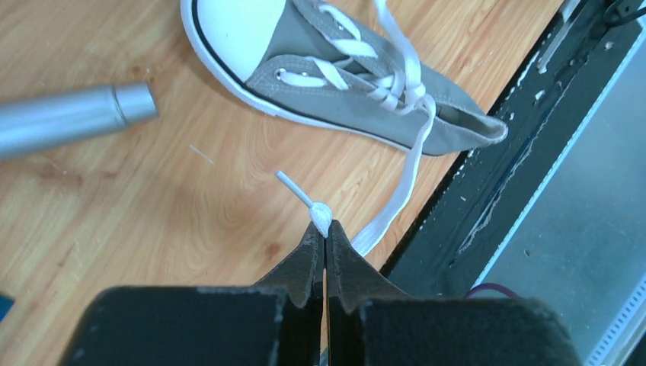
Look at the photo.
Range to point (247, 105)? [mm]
262 mm
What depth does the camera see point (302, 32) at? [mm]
216 mm
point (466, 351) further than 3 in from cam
nope
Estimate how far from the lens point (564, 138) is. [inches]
15.6 in
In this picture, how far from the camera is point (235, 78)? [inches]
8.8 in
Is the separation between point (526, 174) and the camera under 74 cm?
yep
